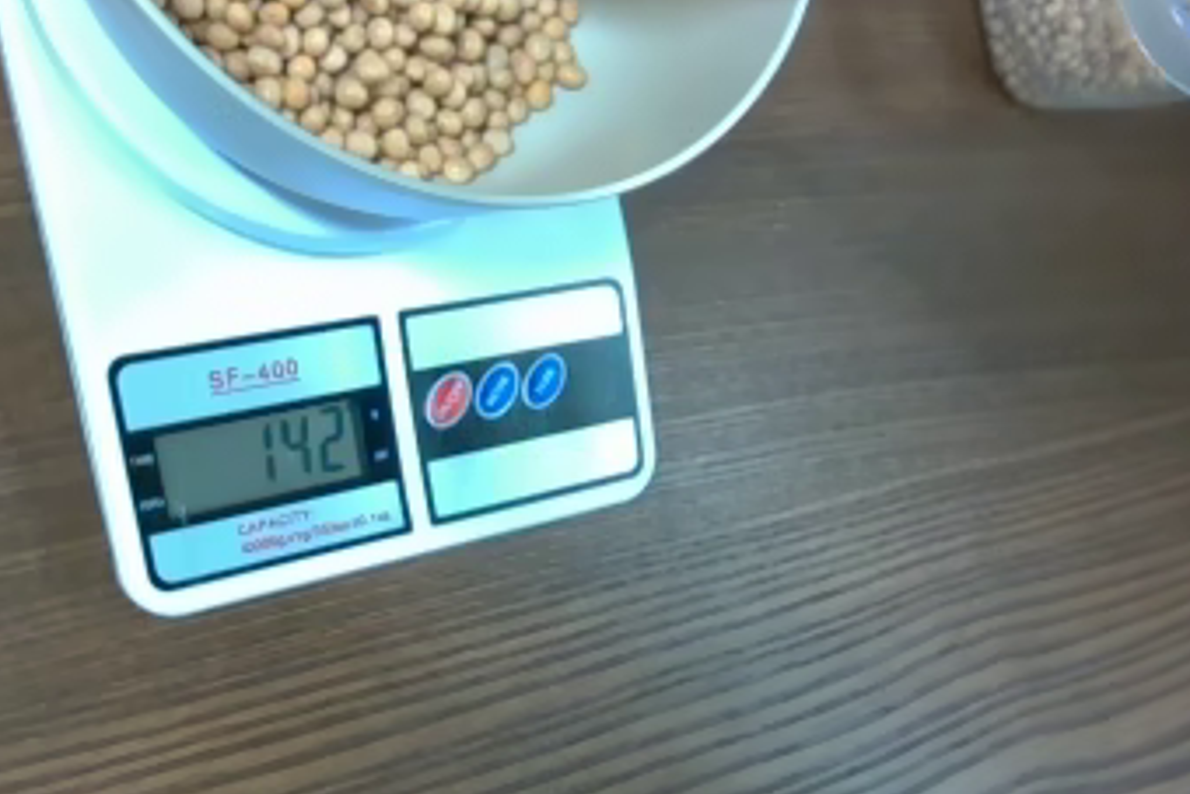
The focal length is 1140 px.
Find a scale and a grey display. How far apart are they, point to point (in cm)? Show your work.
Scale: pixel (362, 376), depth ≈ 28.2 cm
Grey display: pixel (271, 456), depth ≈ 27.5 cm
Difference in the image plane ≈ 3.0 cm
Depth difference = 28.2 - 27.5 = 0.7 cm
Straight-line distance = √(difference in the image plane² + depth difference²) = √(3.0² + 0.7²) = 3.1 cm
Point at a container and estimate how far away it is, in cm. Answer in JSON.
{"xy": [1104, 43], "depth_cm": 36.0}
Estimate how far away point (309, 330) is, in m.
0.28
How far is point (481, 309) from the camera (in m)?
0.29
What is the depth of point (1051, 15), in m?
0.37
